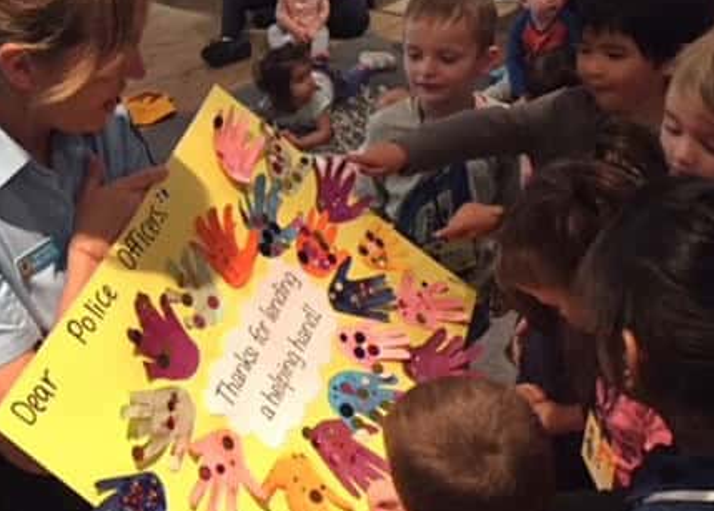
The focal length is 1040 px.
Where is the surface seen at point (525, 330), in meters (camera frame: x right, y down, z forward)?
(0.25, 0.11, 1.54)

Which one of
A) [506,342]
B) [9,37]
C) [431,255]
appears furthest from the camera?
[506,342]

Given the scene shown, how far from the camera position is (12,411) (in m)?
1.00

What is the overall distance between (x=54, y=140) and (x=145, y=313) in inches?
10.3

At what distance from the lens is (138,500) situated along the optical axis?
42.4 inches

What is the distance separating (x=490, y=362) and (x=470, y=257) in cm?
39

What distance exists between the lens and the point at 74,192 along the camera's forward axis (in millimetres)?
1265

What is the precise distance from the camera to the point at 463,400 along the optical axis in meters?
1.07

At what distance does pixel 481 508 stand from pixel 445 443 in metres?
0.07

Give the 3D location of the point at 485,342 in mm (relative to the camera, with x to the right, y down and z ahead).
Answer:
(265, 180, 2168)

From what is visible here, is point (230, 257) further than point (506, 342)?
No

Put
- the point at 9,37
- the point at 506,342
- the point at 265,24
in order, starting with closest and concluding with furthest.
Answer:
the point at 9,37
the point at 506,342
the point at 265,24

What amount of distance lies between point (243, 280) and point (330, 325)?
0.14 meters

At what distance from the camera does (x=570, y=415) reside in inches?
57.6

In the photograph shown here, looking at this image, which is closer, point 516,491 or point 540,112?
point 516,491

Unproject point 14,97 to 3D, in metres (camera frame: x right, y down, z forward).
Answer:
(-0.39, -0.18, 1.17)

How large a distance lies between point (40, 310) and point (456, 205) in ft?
2.89

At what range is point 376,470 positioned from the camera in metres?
1.26

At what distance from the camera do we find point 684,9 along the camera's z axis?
177cm

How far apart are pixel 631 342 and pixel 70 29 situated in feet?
2.14

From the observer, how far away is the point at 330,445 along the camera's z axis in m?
1.26

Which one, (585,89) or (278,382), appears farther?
(585,89)

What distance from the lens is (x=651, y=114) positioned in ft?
5.94
